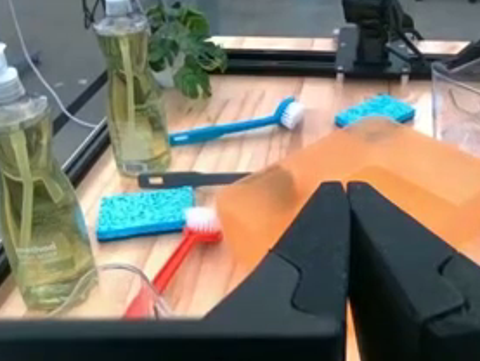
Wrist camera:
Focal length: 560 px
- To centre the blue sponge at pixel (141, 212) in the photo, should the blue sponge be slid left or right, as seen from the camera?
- right
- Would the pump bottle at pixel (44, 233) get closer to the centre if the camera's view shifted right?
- no
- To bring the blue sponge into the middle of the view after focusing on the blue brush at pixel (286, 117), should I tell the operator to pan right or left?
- left
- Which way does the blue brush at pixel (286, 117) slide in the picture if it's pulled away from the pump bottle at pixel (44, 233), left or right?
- right
